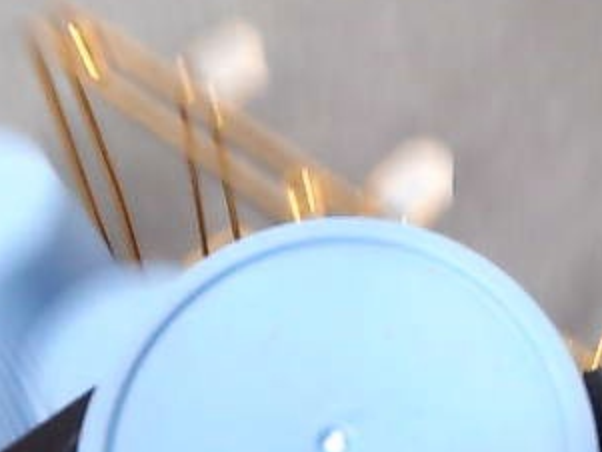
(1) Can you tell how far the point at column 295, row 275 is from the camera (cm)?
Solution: 11.2
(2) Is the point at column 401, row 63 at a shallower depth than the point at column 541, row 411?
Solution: no
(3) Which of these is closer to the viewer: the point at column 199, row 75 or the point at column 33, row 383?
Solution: point at column 33, row 383
